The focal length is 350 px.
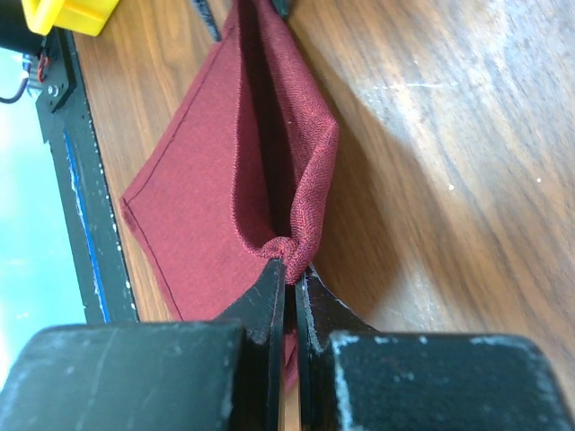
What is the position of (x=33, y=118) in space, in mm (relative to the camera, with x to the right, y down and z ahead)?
(-382, -151, 510)

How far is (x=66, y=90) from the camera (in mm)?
428

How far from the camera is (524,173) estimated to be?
0.532 feet

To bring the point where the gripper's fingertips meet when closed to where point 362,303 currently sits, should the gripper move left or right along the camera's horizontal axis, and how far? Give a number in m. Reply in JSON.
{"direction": "right", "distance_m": 0.043}

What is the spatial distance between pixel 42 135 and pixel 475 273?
564mm

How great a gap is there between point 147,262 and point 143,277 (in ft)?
0.061

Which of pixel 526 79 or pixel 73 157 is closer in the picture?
pixel 526 79

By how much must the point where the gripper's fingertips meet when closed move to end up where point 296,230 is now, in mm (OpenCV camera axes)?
(2, -14, -3)

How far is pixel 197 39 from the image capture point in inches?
11.59

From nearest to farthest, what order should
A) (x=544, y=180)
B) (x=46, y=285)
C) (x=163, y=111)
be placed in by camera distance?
(x=544, y=180) < (x=163, y=111) < (x=46, y=285)

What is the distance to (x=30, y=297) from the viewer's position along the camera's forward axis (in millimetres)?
552

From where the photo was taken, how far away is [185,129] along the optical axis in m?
0.299

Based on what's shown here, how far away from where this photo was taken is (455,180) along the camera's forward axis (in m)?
0.180

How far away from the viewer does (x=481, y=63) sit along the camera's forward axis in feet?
0.557

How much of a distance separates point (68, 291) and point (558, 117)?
0.539 metres

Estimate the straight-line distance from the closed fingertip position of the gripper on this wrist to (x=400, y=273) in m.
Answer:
0.080

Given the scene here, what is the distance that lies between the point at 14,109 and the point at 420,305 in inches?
26.36

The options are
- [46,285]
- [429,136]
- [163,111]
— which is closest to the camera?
[429,136]

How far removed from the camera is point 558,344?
15.8cm

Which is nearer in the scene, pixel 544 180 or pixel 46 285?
pixel 544 180

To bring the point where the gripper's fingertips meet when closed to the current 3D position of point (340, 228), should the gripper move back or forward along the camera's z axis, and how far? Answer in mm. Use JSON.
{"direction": "forward", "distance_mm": 72}

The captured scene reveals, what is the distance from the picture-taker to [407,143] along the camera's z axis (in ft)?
0.635

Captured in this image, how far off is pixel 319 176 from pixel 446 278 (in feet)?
0.285

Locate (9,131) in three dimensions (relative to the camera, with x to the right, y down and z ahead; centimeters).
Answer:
(-47.1, -14.8, 57.6)

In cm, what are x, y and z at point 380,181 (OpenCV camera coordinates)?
(4.9, -2.3, 20.4)

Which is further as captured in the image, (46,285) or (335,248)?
(46,285)

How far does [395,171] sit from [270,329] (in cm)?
14.8
